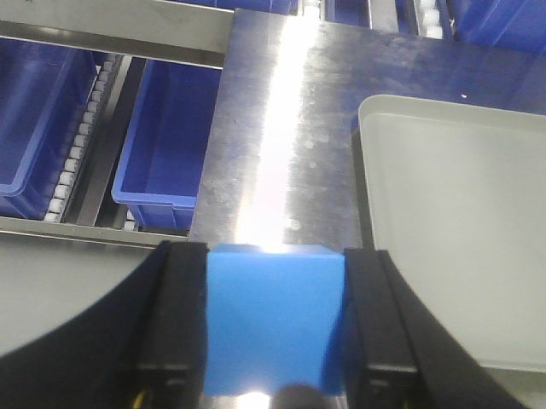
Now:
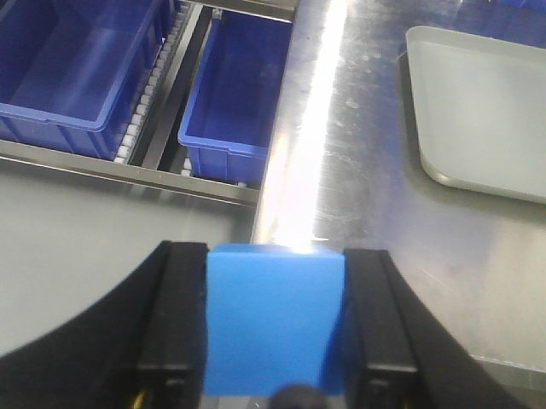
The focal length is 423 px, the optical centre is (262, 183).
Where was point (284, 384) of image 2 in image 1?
moved
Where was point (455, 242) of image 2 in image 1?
out of view
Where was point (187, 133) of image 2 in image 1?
[123, 189]
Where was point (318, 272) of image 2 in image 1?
moved
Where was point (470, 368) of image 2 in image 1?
on the gripper
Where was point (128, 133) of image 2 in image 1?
[61, 183]
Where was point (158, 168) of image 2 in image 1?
[95, 225]
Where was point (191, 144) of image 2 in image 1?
[130, 201]
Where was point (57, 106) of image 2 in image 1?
out of view
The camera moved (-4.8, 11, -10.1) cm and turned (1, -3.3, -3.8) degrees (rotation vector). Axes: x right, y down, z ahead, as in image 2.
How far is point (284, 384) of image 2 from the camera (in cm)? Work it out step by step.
Match in image 1: it moved, so can't triangulate
Depth ≈ 10.5 cm
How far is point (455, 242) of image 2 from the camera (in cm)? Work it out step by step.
Match in image 1: out of view, so can't triangulate
Depth ≈ 33.3 cm
